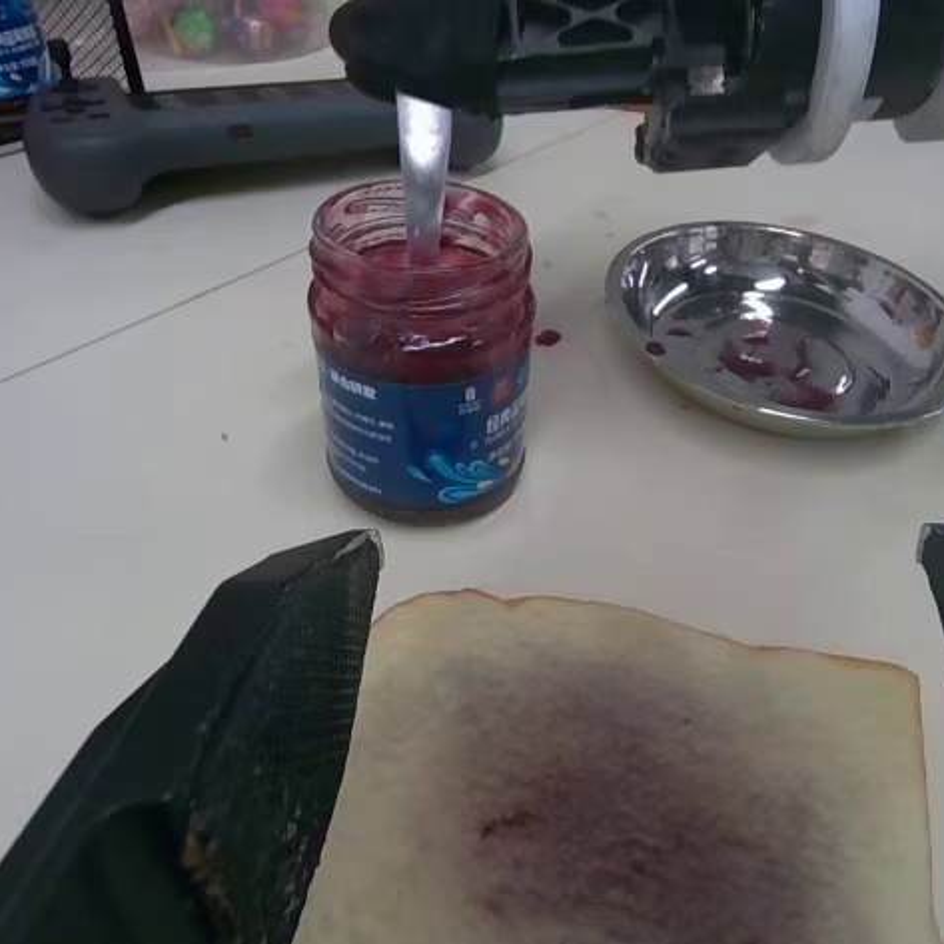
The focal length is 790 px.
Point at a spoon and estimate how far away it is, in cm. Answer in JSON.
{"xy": [420, 166], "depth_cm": 18.4}
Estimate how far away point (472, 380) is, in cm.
19.5
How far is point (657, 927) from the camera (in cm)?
14.4
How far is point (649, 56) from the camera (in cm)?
17.1
